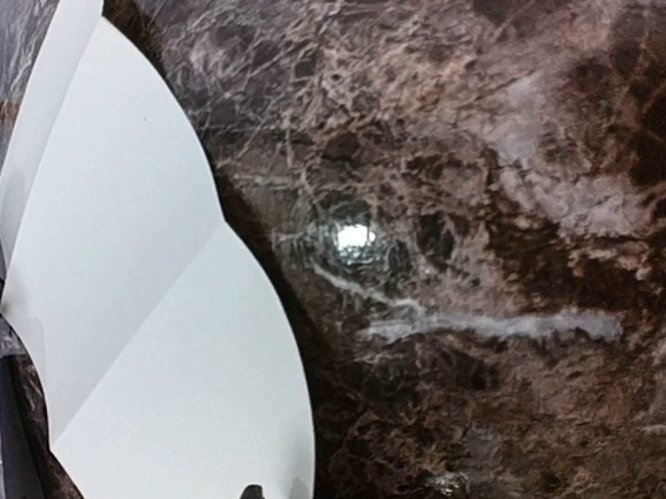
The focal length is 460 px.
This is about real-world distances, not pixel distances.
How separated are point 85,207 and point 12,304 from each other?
0.410ft

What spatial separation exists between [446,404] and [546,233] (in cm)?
3.5

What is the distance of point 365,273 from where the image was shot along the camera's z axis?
0.09 meters

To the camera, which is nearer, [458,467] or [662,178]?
[662,178]

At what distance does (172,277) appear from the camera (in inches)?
4.89

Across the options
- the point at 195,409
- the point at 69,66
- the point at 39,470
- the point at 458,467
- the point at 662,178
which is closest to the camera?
the point at 662,178

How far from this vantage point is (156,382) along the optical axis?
13.4 cm

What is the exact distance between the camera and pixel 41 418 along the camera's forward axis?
220 millimetres

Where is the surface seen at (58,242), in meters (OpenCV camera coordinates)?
(-0.118, -0.004, 0.174)

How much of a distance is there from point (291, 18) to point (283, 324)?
0.07 m

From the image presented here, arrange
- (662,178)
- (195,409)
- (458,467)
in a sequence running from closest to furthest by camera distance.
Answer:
(662,178) → (458,467) → (195,409)

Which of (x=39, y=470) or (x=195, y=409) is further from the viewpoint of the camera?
(x=39, y=470)

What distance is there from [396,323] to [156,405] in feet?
0.30

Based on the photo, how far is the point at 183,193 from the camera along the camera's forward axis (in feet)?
0.39

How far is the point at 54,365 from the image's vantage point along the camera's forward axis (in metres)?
0.19

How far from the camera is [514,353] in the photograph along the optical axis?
0.07m

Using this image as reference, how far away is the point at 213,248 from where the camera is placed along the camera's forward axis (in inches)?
4.44

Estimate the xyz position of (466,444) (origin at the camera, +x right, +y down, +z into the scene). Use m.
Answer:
(0.025, 0.035, 0.077)

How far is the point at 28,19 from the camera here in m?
0.20

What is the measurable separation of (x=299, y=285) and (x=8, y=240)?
0.23 metres

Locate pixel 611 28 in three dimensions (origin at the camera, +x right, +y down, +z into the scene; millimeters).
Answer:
(45, -35, 59)

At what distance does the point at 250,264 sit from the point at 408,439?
0.171 ft

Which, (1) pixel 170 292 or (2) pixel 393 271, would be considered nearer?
(2) pixel 393 271
